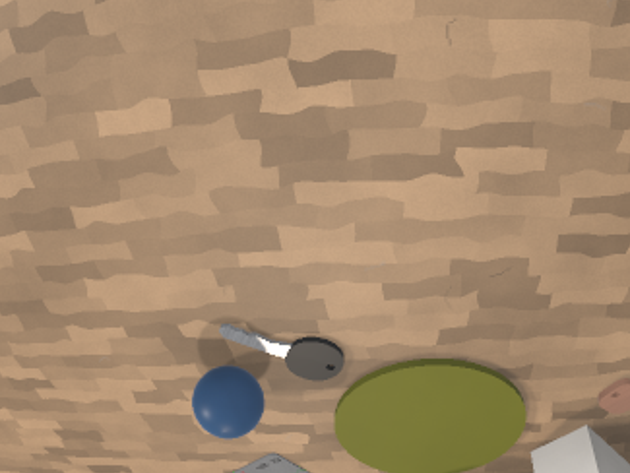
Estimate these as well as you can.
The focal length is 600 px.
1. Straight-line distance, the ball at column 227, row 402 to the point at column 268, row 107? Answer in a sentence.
The estimated distance from the point at column 268, row 107 to the ball at column 227, row 402 is 4.8 in.
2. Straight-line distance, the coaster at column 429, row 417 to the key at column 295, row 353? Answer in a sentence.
The estimated distance from the key at column 295, row 353 to the coaster at column 429, row 417 is 2.9 in.
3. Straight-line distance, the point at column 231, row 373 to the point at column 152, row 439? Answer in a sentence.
The estimated distance from the point at column 152, row 439 to the point at column 231, row 373 is 3.8 in.
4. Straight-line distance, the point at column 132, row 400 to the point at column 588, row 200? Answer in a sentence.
The estimated distance from the point at column 588, row 200 to the point at column 132, row 400 is 9.1 in.
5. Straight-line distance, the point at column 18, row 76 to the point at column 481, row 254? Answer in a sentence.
The estimated distance from the point at column 481, row 254 to the point at column 18, row 76 is 7.0 in.
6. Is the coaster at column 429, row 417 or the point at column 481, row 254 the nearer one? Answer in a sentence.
In this photo, of the coaster at column 429, row 417 and the point at column 481, row 254, the one closer to the camera is the point at column 481, row 254.
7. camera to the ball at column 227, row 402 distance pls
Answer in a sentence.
Looking through the camera, the ball at column 227, row 402 is about 9.4 in away.
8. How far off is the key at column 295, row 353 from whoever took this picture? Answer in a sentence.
The camera sees the key at column 295, row 353 at a depth of 9.8 in.
